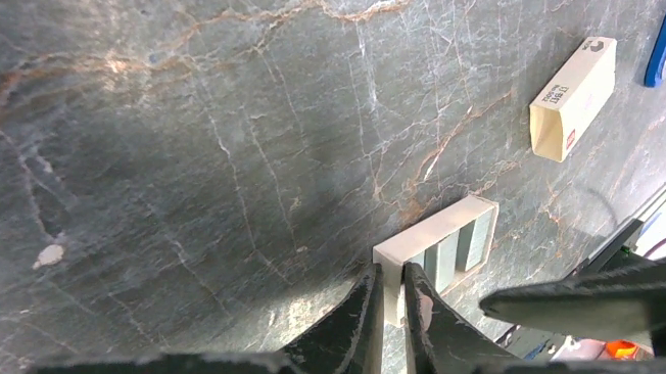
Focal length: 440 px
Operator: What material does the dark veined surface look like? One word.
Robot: Stone
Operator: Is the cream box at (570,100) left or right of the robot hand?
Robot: right
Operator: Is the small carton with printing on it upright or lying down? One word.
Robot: Lying
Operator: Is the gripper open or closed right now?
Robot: Closed, or nearly so
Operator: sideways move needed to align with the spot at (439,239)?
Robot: 1.7 centimeters right
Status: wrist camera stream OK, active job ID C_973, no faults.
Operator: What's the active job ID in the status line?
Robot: The active job ID is C_973.
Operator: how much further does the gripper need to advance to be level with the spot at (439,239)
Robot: 1.2 centimeters
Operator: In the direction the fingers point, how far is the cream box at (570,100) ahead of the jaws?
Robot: 7.9 centimeters
